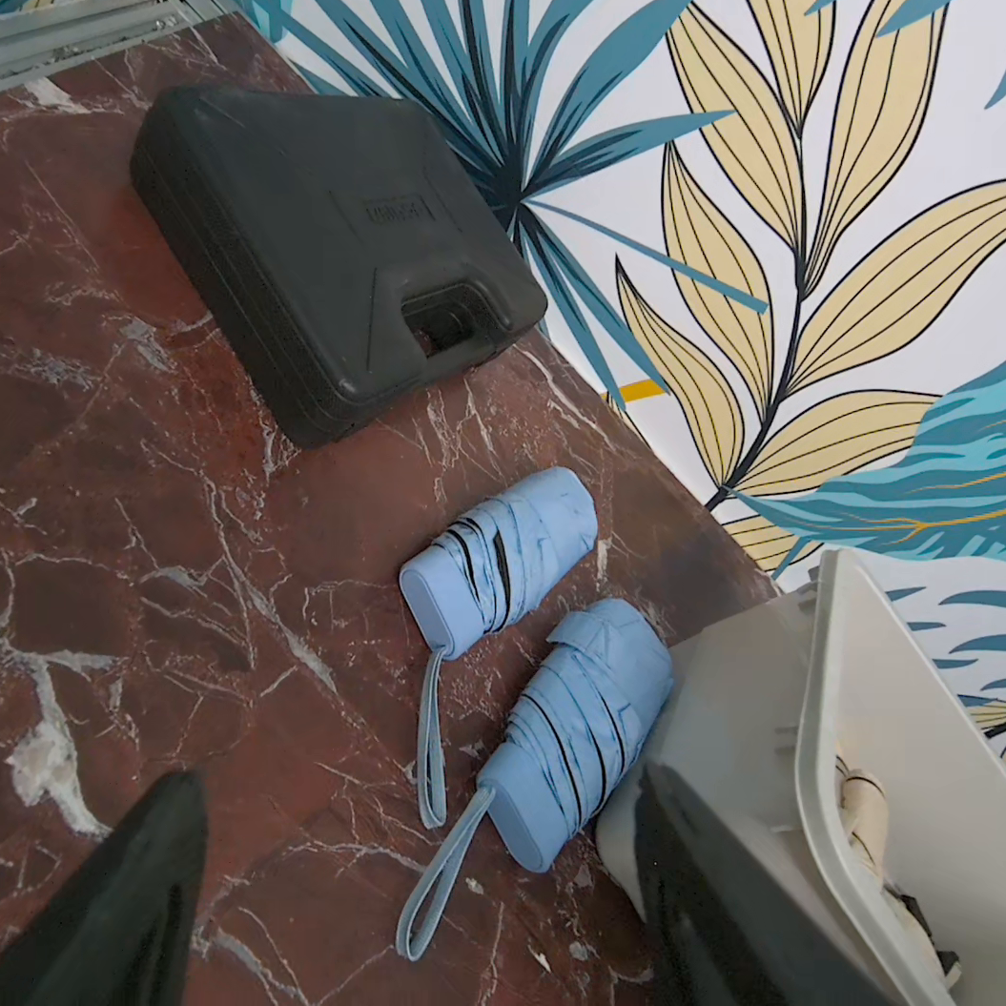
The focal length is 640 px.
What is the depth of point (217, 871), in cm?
24.9
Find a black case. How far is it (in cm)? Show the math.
Pixel: (343, 249)
Edge pixels: (248, 91), (425, 383)
Span in pixels = √((425 − 248)² + (383 − 91)²) = 341 px
Real span ≈ 18.5 cm
Distance from the camera = focal length × real span / span in pixels = 640 × 18.5 / 341 = 34.7 cm
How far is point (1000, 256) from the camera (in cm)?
46.8
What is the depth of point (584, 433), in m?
0.555
